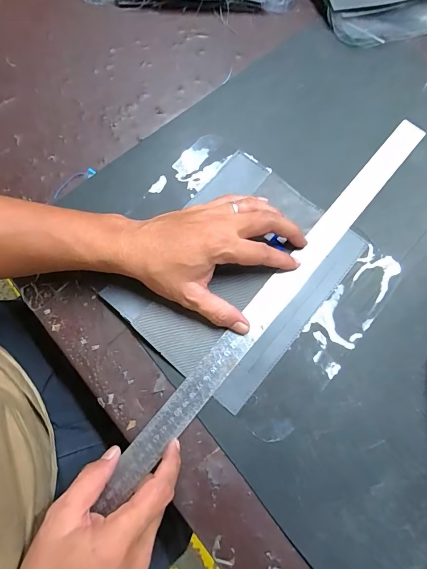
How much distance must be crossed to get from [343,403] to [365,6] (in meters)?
0.47

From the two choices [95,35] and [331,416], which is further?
[95,35]

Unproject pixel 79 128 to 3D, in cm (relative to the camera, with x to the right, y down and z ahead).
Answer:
(-15.6, -18.2, 40.7)

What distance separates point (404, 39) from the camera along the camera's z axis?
17.06 inches

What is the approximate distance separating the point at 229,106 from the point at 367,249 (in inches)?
8.91

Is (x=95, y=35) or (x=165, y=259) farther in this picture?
(x=95, y=35)

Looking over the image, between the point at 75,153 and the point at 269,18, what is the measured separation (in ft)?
0.98

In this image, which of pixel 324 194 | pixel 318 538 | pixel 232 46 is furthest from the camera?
pixel 232 46

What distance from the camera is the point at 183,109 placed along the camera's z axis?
0.41 metres

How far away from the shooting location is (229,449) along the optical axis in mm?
311

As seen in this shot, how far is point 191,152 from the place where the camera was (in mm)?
393

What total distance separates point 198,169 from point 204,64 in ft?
0.48

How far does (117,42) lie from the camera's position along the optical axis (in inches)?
17.18

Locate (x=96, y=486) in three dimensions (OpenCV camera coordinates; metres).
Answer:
(-0.094, 0.163, 0.282)

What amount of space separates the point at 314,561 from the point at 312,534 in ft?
0.06

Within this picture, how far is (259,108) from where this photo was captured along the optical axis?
1.328 ft

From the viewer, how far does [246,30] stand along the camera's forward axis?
1.448 feet

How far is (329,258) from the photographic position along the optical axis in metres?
0.36

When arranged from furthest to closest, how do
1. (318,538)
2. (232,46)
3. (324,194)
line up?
(232,46)
(324,194)
(318,538)

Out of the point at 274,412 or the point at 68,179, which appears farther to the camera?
the point at 68,179

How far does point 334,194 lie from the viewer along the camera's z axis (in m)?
0.38

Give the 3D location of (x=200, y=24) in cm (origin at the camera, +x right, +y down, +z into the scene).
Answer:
(-1.6, -33.2, 44.7)

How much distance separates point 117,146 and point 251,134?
153 millimetres
